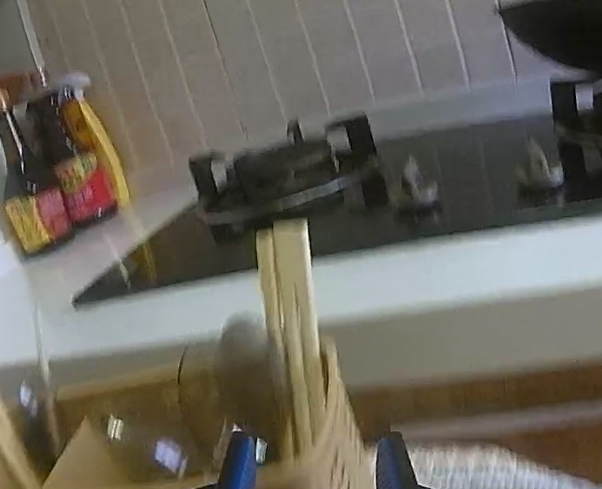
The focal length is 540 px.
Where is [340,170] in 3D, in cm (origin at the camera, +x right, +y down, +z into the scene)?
(4.2, -8.1, 57.9)

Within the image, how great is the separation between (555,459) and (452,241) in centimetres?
16.8

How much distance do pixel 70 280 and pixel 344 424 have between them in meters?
0.478

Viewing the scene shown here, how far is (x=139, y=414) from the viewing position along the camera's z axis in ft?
0.761

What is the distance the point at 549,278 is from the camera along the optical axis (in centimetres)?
27.0

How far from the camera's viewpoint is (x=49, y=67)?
94.1cm

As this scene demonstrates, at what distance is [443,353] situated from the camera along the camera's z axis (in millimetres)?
290

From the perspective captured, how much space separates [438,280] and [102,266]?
1.344 ft

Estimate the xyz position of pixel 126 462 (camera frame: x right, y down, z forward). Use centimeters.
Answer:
(-8.9, 10.6, 24.1)

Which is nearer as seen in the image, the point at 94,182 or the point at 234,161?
the point at 234,161

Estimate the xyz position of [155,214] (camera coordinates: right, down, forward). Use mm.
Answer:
(-210, -46, 754)

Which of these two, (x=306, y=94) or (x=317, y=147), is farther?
(x=306, y=94)

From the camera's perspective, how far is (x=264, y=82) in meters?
0.869

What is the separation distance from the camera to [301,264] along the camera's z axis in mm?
200

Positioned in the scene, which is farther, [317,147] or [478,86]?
[478,86]

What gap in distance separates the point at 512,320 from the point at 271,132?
0.690m

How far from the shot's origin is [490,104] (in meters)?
0.762

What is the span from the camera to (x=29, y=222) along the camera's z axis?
2.479 feet

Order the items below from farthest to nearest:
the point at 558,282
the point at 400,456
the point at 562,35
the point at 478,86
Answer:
1. the point at 478,86
2. the point at 562,35
3. the point at 558,282
4. the point at 400,456

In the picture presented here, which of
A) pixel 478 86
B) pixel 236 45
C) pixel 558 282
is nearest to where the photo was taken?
pixel 558 282

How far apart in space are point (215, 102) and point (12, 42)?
0.457 m

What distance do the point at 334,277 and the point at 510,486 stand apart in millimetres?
174

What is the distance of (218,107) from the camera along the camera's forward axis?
2.966 ft
